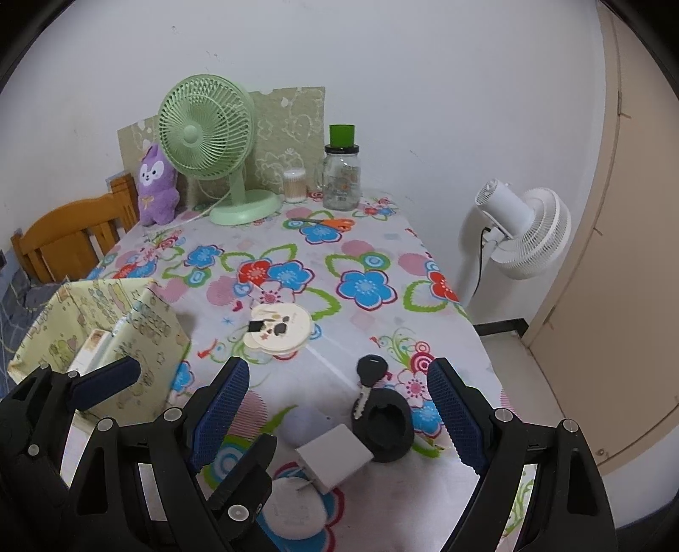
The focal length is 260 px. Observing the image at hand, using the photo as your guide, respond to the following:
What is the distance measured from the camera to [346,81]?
470 millimetres

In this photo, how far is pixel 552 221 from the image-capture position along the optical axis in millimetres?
449

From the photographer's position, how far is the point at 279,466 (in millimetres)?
175

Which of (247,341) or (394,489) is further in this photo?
(247,341)

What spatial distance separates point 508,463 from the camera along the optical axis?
4.7 cm

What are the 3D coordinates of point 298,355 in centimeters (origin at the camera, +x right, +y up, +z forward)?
(-4.1, -6.7, 26.5)

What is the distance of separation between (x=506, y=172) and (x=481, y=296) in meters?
0.548

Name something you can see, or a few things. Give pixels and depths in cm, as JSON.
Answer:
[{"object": "white square block", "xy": [335, 458], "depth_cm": 16.0}, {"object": "white round disc", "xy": [293, 505], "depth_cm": 13.6}, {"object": "black-headed key", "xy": [369, 377], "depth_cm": 24.1}, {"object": "pale lilac ball", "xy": [306, 424], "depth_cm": 20.0}]

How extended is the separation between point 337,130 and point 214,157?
0.784ft

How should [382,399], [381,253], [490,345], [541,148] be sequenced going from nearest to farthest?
[382,399]
[381,253]
[541,148]
[490,345]

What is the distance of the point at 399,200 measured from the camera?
68.7 centimetres

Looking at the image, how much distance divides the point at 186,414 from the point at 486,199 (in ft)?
2.262

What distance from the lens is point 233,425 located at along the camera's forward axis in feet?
0.655

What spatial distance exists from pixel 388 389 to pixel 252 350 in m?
0.147

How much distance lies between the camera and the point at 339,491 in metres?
0.160

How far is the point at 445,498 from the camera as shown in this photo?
14.7 centimetres

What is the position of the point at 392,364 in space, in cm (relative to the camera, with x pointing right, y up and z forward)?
(5.7, -7.5, 25.7)

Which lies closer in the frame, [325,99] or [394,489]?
[394,489]
